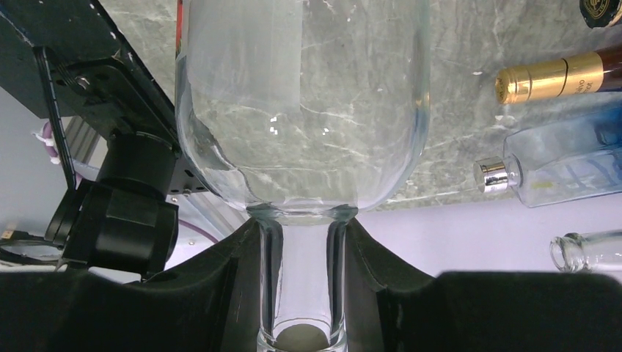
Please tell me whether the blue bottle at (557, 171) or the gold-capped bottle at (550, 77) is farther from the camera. The blue bottle.
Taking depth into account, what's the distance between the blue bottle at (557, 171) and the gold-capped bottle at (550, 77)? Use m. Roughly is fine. Approximately 0.10 meters.
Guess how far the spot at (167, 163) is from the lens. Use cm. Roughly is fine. Approximately 31 centimeters.
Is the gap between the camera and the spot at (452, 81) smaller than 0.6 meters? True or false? True.
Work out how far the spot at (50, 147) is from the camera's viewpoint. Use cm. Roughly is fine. Approximately 33 centimeters.
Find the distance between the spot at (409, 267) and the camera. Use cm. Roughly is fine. Approximately 8 centimeters.
